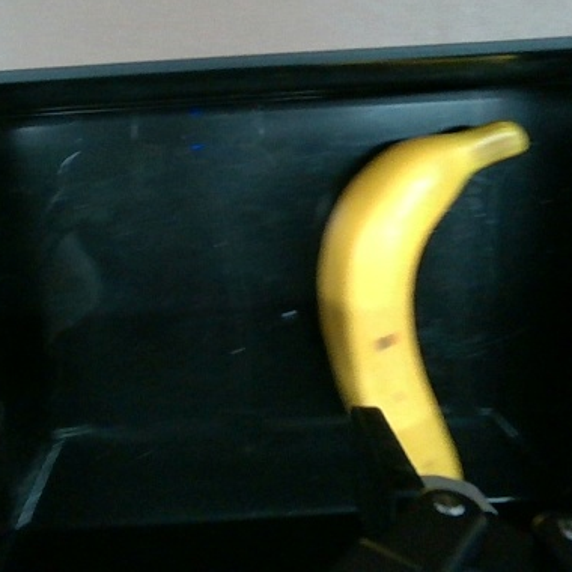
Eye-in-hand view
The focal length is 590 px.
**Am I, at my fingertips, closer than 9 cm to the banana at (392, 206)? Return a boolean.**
False

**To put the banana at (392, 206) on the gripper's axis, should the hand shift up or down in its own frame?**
Up

